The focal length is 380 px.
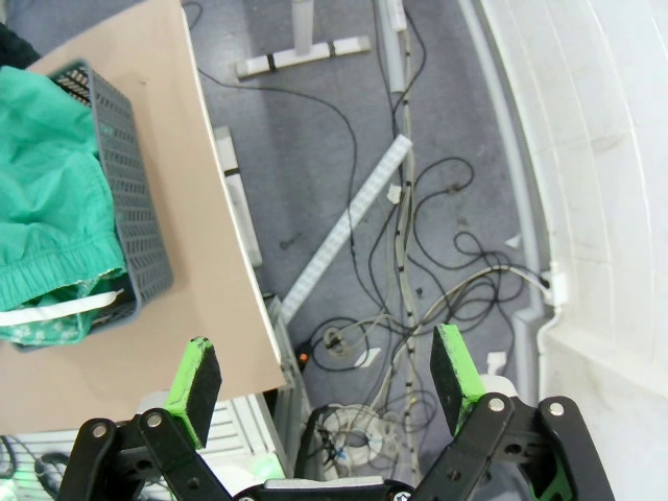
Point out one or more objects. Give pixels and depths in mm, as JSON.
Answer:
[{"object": "floor", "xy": [368, 232], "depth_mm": 1369}, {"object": "basket", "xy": [130, 223], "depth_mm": 362}]

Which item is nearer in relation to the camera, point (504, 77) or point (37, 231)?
point (37, 231)

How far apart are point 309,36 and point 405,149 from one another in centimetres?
52.8

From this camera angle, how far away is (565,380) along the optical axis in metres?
1.20

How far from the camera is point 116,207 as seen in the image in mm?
333

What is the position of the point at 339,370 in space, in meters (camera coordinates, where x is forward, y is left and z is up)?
(1.412, -0.021, -0.416)

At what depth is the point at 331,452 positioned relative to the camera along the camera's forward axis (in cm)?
137.5

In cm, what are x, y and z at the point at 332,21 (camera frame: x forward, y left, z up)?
(127.6, 0.7, 92.9)

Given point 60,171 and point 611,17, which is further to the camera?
point 611,17

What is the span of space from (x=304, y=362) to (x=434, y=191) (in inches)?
31.65

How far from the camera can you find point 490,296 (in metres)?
1.42

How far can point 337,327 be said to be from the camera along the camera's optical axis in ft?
4.58

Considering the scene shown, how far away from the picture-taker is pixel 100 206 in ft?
1.02

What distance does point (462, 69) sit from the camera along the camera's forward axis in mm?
1321

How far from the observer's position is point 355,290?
1.39m

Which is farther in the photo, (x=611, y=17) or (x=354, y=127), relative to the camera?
(x=354, y=127)

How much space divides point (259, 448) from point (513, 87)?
1.47 metres

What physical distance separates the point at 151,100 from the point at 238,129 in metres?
0.92
